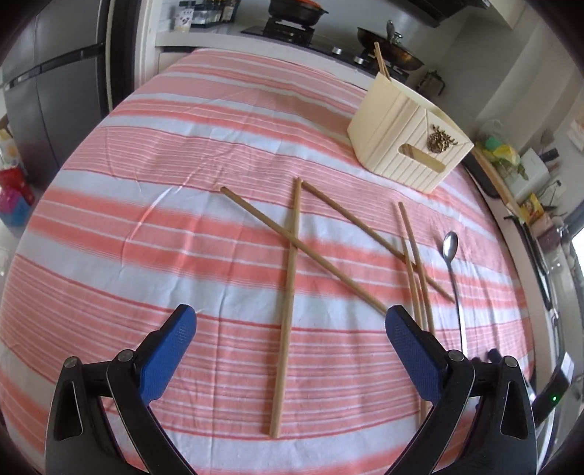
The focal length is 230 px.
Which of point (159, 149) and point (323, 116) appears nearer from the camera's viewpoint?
point (159, 149)

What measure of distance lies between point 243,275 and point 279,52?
0.65 metres

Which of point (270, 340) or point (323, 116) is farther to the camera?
point (323, 116)

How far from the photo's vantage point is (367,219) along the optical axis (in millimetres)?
245

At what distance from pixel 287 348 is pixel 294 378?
0.02 metres

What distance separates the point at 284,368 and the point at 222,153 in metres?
0.22

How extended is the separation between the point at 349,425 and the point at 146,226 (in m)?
0.22

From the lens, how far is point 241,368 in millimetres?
129

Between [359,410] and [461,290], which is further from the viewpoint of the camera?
[461,290]

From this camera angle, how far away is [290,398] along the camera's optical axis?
0.13m

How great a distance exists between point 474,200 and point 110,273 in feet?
2.30

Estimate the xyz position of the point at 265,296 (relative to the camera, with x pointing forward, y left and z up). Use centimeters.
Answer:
(16.3, 2.0, -4.3)

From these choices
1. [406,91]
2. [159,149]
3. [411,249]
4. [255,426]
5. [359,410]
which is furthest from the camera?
[406,91]

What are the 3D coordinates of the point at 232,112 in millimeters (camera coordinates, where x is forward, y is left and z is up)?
(278, 83, 176)

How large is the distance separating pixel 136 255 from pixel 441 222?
0.40m

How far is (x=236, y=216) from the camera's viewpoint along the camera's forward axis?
192mm

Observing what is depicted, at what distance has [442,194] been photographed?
36.4 centimetres

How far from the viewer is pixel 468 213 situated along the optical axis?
38.4 centimetres

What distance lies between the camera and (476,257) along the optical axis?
1.007 ft

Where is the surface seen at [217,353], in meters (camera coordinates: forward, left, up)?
(0.129, 0.049, -0.075)

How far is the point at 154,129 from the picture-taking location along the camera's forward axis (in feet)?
0.71

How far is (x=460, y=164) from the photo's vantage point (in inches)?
22.89

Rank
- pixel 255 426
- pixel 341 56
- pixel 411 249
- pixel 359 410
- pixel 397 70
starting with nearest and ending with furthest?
1. pixel 255 426
2. pixel 359 410
3. pixel 411 249
4. pixel 341 56
5. pixel 397 70
